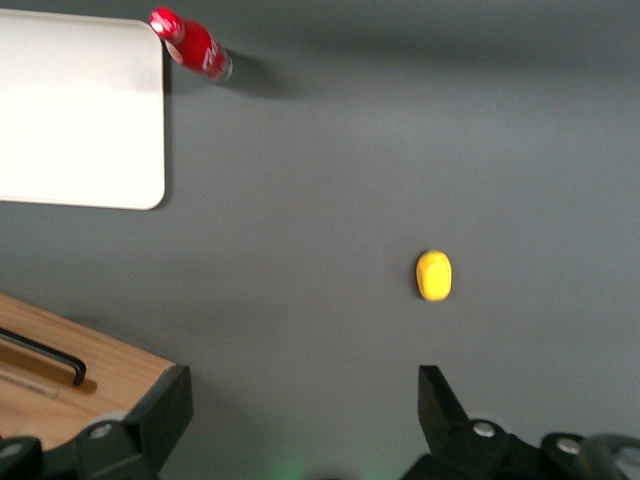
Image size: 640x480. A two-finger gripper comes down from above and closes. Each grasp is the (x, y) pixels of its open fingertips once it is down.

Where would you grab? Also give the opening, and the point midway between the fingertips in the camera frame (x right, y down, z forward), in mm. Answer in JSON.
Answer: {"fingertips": [[409, 276], [452, 275]], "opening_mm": 70, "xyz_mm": [173, 58, 626]}

